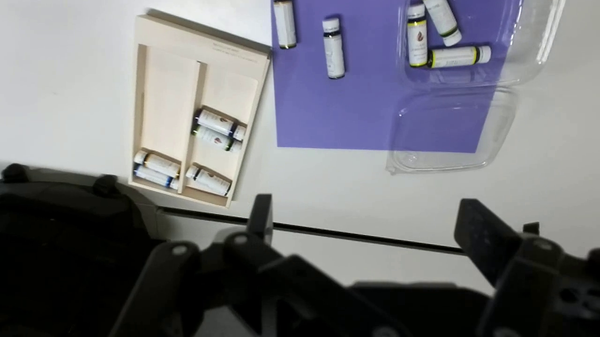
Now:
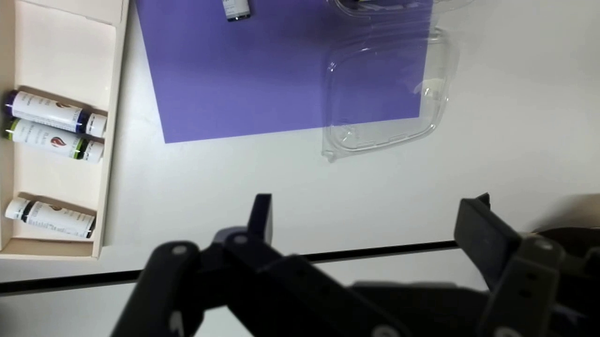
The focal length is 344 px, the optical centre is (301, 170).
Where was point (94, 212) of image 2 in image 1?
[231, 181]
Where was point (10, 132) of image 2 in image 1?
[195, 132]
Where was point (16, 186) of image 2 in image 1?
[192, 160]
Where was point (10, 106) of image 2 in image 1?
[197, 118]
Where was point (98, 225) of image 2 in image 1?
[231, 189]
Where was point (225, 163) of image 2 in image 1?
[314, 164]
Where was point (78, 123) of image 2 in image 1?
[230, 131]
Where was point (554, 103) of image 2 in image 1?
out of view
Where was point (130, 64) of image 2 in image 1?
[263, 100]
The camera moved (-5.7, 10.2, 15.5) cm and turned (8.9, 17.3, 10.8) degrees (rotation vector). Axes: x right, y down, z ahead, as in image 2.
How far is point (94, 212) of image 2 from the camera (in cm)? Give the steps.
In image 1: (231, 181)
Lens distortion: small
Corrected for the turn = (231, 181) rotated by (-8.9, -17.3, -10.8) degrees = (119, 266)
Shift in y = 266 - 212 = 54 px
Pixels from centre = 266 - 170 = 96 px
Depth = (focal length × move down - pixels from centre × move ahead) / shift = (344 × 10.2 - 96 × 15.5) / 54 = (3508.8 - 1488) / 54 = 2020.8 / 54 = 37.4 cm
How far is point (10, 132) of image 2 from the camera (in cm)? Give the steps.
In image 1: (195, 132)
Lens distortion: small
Corrected for the turn = (195, 132) rotated by (-8.9, -17.3, -10.8) degrees = (65, 219)
Shift in y = 219 - 132 = 87 px
Pixels from centre = 219 - 170 = 49 px
Depth = (focal length × move down - pixels from centre × move ahead) / shift = (344 × 10.2 - 49 × 15.5) / 87 = (3508.8 - 759.5) / 87 = 2749.3 / 87 = 31.6 cm
